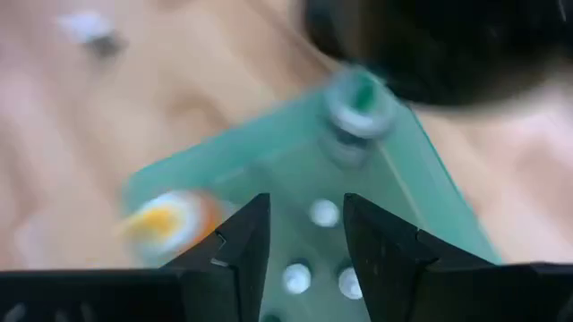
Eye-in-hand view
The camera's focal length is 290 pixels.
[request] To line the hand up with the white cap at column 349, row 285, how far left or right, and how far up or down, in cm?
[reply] Right by 3.3 cm, down by 9.5 cm.
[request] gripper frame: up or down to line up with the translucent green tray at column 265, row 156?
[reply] Down.
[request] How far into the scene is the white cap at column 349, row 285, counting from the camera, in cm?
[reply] 20.0 cm.
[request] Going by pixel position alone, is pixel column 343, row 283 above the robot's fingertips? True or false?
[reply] False.
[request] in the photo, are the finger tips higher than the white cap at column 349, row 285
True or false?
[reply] True.
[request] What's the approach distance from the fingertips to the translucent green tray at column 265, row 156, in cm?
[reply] 12.7 cm.
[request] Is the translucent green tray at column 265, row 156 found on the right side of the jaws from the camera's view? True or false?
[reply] False.
